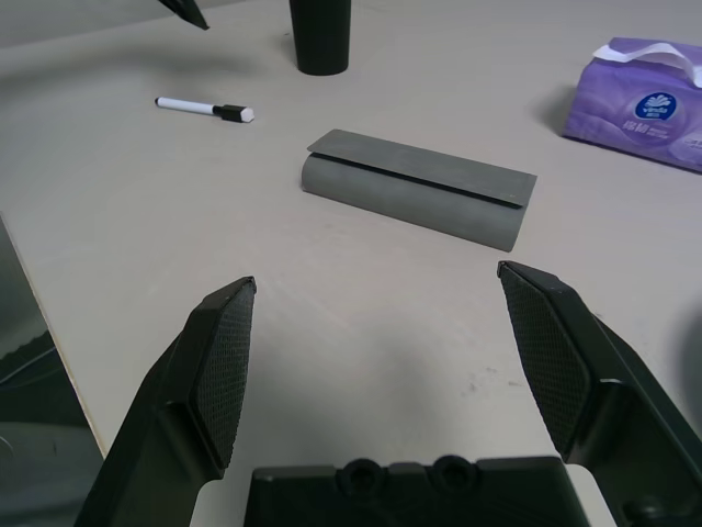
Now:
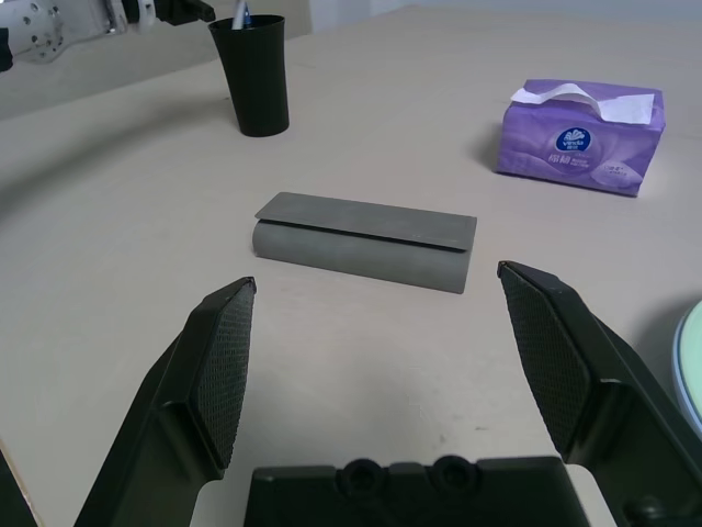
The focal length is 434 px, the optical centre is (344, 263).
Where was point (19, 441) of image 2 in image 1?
[67, 332]
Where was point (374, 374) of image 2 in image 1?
[410, 318]
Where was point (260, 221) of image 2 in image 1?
[312, 154]
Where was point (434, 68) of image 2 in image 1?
[508, 23]
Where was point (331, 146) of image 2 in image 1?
[390, 92]
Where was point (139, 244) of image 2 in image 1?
[190, 167]
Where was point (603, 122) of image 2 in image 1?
[696, 89]
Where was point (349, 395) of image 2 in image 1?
[382, 334]
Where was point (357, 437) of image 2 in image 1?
[386, 373]
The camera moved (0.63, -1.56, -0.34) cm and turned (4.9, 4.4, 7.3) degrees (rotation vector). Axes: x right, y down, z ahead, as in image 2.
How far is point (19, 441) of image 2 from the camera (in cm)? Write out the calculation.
Same point in image 1: (67, 332)
Lens distortion: small
With the camera's turn undone = (67, 332) rotated by (-4.9, -4.4, -7.3) degrees = (25, 415)
Parallax in y = 415 - 441 = -26 px
Pixels from centre = 415 - 263 = 152 px
Depth = (focal length * move down - pixels from centre * move ahead) / parallax = (434 * (-1.56) - 152 * (-0.34)) / (-26) = (-677.04 - (-51.68)) / (-26) = -625.36 / (-26) = 24.1 cm
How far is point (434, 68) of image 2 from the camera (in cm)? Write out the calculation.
Same point in image 1: (508, 23)
Lens distortion: small
With the camera's turn undone = (508, 23) rotated by (-4.9, -4.4, -7.3) degrees = (438, 59)
Parallax in y = 59 - 68 = -9 px, too small to triangulate
Depth: about 68.7 cm
